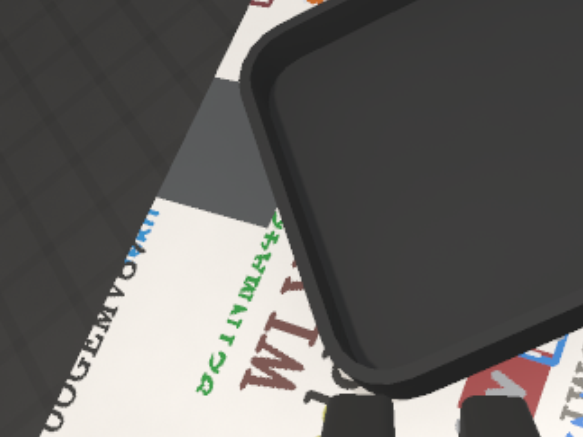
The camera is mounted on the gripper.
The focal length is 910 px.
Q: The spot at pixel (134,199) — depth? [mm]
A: 373
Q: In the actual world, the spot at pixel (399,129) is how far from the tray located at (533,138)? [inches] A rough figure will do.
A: 2
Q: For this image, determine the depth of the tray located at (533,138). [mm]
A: 313
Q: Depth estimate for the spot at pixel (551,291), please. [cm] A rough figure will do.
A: 29
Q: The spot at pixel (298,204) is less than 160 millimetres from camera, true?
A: No
